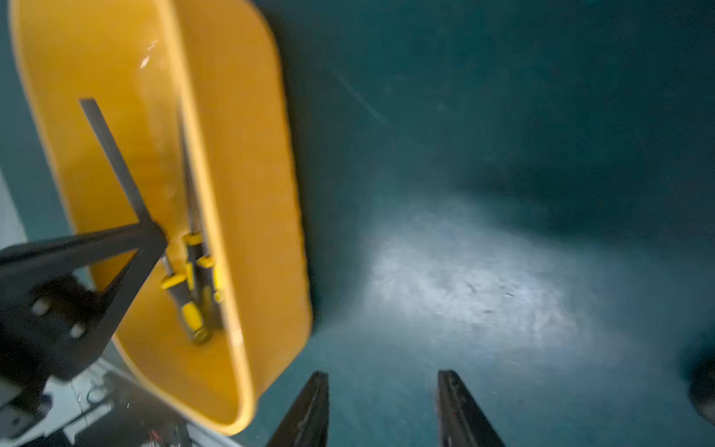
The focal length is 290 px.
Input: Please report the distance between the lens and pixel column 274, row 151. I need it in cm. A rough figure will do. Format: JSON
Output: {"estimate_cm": 16}
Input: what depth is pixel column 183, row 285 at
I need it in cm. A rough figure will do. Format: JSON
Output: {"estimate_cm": 23}
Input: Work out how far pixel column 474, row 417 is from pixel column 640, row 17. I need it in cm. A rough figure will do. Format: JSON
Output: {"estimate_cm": 14}
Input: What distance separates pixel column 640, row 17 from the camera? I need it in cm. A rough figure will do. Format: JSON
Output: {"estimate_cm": 10}
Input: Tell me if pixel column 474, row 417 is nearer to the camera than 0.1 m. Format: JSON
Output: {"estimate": true}
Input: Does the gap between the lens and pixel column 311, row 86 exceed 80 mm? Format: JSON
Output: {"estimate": true}
